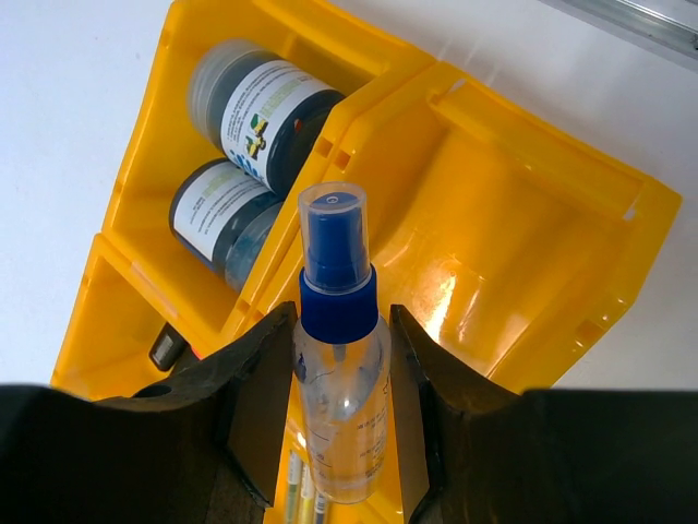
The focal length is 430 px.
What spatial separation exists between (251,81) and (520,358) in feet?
0.619

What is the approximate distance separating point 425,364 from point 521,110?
138mm

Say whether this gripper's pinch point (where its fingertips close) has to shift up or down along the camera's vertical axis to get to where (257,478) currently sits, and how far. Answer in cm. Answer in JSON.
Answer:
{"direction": "down", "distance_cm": 2.8}

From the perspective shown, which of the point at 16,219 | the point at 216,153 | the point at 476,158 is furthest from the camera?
the point at 16,219

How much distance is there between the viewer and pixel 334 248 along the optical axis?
0.116 metres

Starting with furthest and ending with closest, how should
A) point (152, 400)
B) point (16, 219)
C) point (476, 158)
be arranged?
point (16, 219) → point (476, 158) → point (152, 400)

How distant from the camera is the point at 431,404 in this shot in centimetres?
6.9

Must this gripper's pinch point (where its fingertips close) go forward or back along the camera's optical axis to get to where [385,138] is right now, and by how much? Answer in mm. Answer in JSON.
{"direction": "forward", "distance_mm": 34}

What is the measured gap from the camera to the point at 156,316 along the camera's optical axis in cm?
34.3

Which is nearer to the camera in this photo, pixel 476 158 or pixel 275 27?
pixel 476 158

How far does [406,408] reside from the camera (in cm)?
9.3

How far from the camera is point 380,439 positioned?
0.524 ft

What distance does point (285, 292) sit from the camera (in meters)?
0.204

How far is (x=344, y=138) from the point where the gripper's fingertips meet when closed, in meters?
0.074

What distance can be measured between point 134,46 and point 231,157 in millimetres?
187

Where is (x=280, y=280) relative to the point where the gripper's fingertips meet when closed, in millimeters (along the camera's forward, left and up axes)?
(53, 31, 9)

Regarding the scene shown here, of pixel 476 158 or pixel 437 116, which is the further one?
pixel 476 158

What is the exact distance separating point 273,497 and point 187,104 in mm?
207

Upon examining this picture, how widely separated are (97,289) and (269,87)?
0.177 m

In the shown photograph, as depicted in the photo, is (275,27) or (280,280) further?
(275,27)

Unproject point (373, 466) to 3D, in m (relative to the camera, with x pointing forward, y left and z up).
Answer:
(0.168, -0.006, -0.082)

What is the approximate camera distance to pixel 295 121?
20.5 centimetres

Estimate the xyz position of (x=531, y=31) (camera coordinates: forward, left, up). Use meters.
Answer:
(0.209, -0.085, 0.112)

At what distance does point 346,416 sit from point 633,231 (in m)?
0.129

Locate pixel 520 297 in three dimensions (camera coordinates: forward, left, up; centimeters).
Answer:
(22.6, -8.6, -2.0)

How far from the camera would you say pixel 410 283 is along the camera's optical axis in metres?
0.253

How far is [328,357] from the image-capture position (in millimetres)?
133
